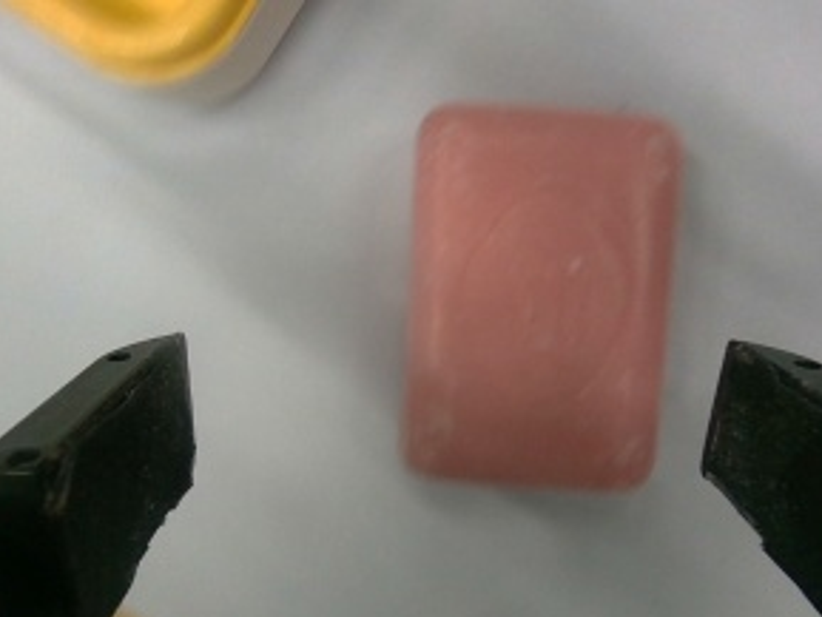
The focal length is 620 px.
Question: Is the pink soap bar under 3 cm wide?
Answer: No

Question: Seen in the photo, is the pink soap bar positioned left or right of the yellow dish located at <143, 38>?
Answer: Right

